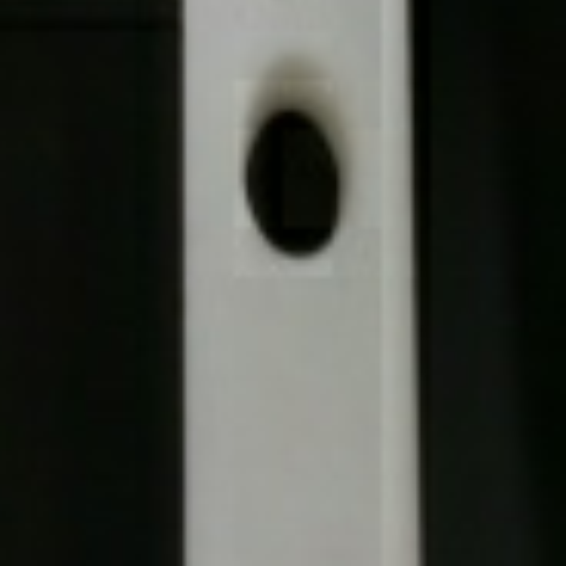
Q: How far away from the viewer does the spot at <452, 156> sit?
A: About 156 mm from the camera.
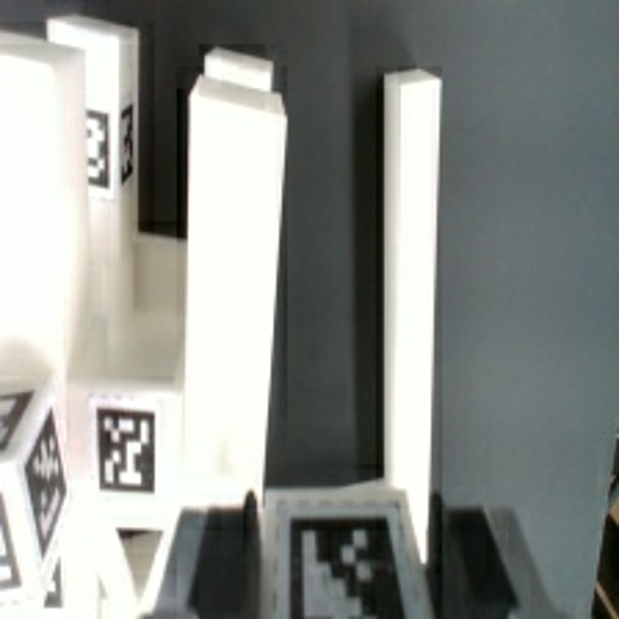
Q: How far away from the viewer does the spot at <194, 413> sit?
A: About 167 mm from the camera.
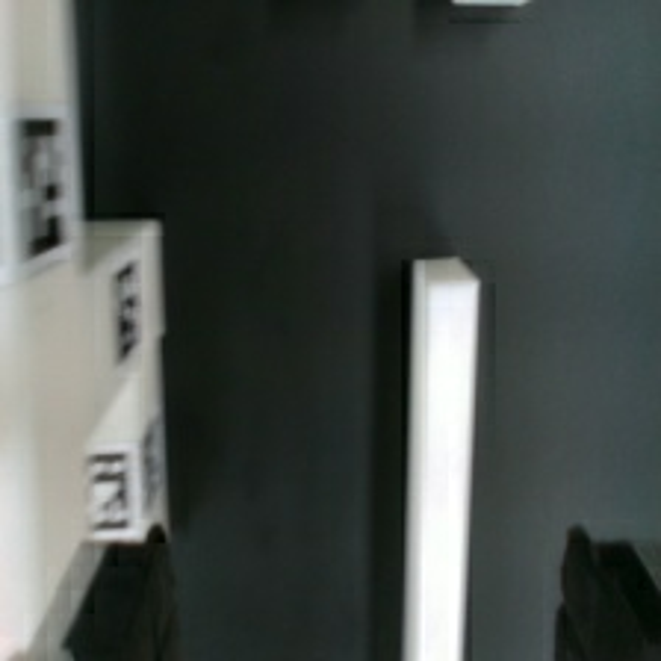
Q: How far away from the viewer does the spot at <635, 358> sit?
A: About 231 mm from the camera.
